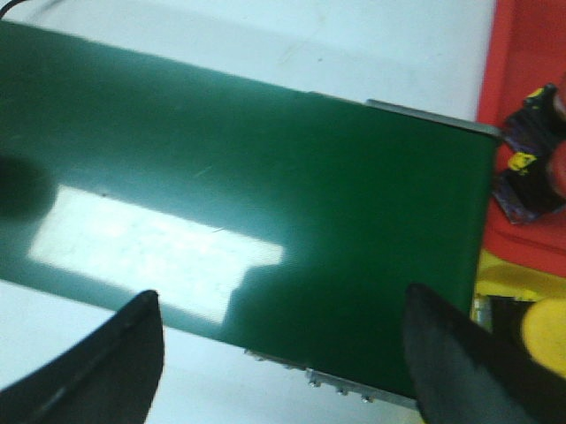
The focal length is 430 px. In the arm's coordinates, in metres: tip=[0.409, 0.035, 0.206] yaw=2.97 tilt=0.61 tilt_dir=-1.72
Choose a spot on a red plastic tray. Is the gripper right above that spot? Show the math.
Red plastic tray: pixel (527, 56)
Where the gripper would land: (294, 317)
Gap right in the picture ~ 0.178 m
Gap up in the picture ~ 0.185 m
Picture right, in the arm's axes = (cos(yaw), sin(yaw)) = (cos(2.97), sin(2.97)) = (-0.985, 0.171)
Picture up, in the arm's axes = (-sin(yaw), cos(yaw)) = (-0.171, -0.985)
Move = gap right * picture right + gap up * picture up = 0.178 * (-0.985, 0.171) + 0.185 * (-0.171, -0.985) = (-0.207, -0.152) m
Target = tip + move = (0.409, 0.035) + (-0.207, -0.152) = (0.202, -0.117) m
Distance to move = sqrt((-0.207)**2 + (-0.152)**2) = 0.257 m
Lined up (within 0.02 m)? 0.257 >= 0.02, so no
